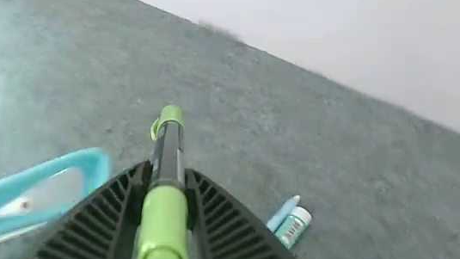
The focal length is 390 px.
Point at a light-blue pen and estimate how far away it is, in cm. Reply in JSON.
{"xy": [291, 204], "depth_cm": 40.6}
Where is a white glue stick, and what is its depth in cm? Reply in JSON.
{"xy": [297, 222], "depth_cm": 38.9}
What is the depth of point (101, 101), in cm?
46.8
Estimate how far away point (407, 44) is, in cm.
47.1
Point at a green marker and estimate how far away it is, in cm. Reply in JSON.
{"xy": [162, 258], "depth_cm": 9.6}
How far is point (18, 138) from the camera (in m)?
0.425
